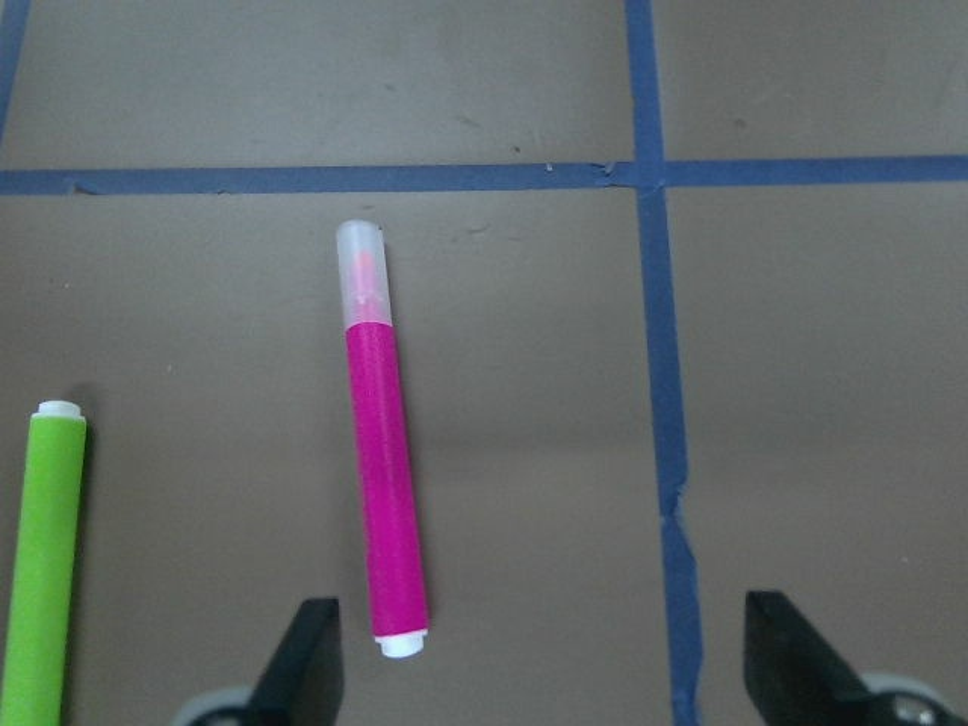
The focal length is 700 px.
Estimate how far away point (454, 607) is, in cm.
20.8
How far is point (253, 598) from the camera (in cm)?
21.1
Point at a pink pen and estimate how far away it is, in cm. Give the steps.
Position in the image: (395, 570)
Edge pixels: (363, 222), (403, 657)
Span in pixels = sqrt((403 - 363)**2 + (657 - 222)**2) = 437 px
Physical span ~ 13.5 cm
Depth = focal length * physical span / span in pixels = 700 * 13.5 / 437 = 21.6 cm
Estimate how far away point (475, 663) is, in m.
0.204
